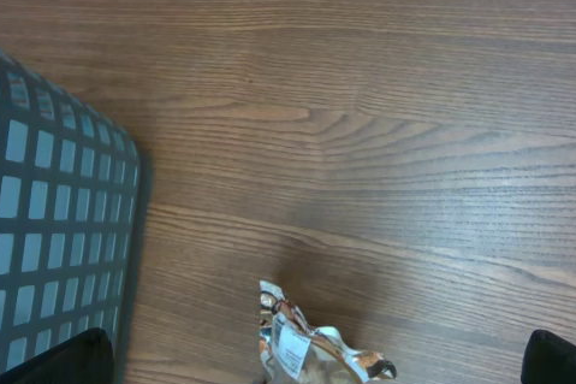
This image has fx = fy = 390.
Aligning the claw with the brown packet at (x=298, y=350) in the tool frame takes 10mm to the left and 152mm down.
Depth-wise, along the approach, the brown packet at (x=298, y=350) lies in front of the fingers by 151mm.
